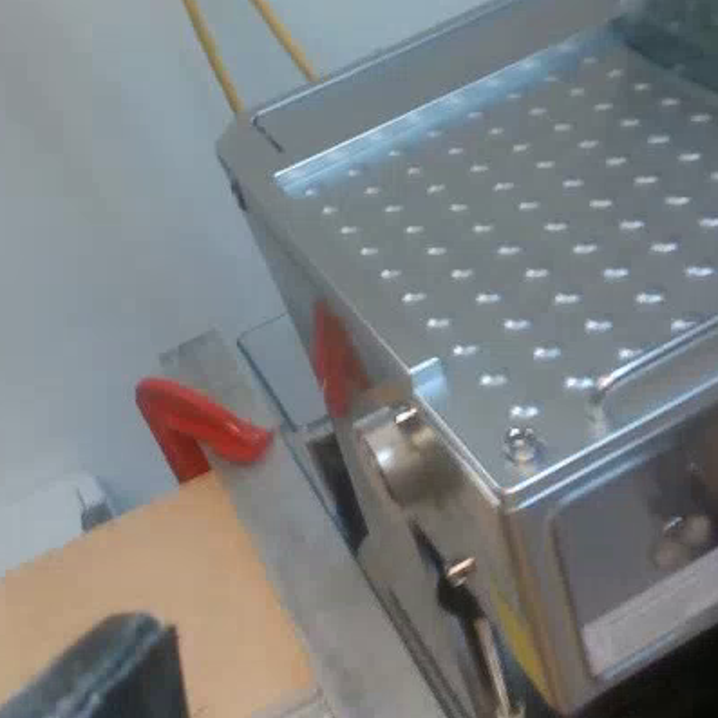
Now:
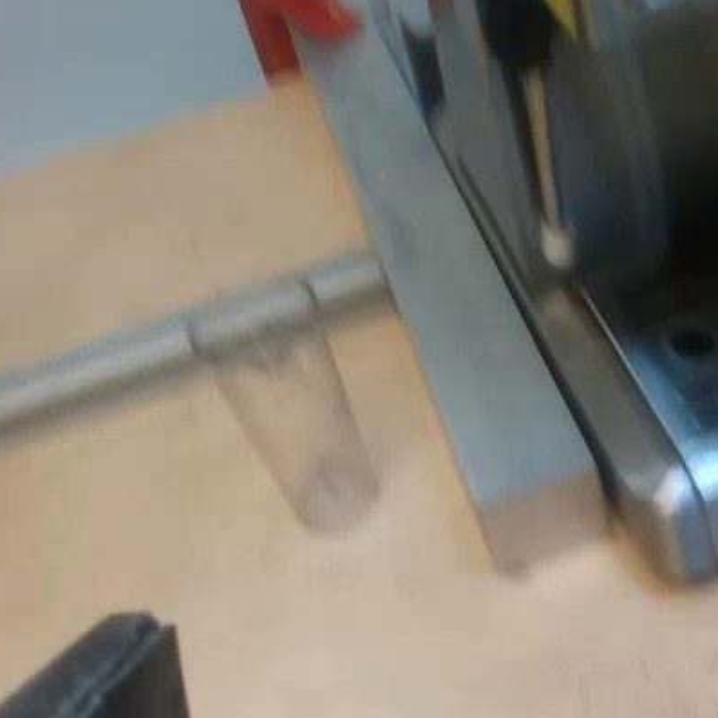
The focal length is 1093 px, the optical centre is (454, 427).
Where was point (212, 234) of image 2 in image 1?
hidden
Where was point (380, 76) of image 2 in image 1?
[297, 499]
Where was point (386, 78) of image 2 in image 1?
[302, 501]
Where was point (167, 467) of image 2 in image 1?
out of view
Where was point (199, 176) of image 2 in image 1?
[127, 600]
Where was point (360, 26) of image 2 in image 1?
[270, 444]
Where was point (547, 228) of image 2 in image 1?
[500, 715]
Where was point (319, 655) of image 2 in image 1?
out of view
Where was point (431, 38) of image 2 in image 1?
[345, 477]
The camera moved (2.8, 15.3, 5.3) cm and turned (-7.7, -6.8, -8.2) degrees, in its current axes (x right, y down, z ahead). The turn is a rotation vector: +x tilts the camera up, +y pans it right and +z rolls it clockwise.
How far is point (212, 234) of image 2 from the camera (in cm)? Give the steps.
Match in image 1: hidden, so can't triangulate
Depth ≈ 67.4 cm
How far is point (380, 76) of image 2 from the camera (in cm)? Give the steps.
Match in image 1: (297, 499)
Lens distortion: small
With the camera's turn undone = (297, 499) rotated by (7.7, 6.8, 8.2) degrees = (429, 339)
Parallax in y = 339 - 76 = 263 px
Pixels from centre = 339 - 427 = -88 px
Depth = (focal length * move down - pixels from centre * move ahead) / parallax = (1093 * 15.3 - (-88) * 5.3) / 263 = (16722.9 - (-466.4)) / 263 = 17189.3 / 263 = 65.4 cm
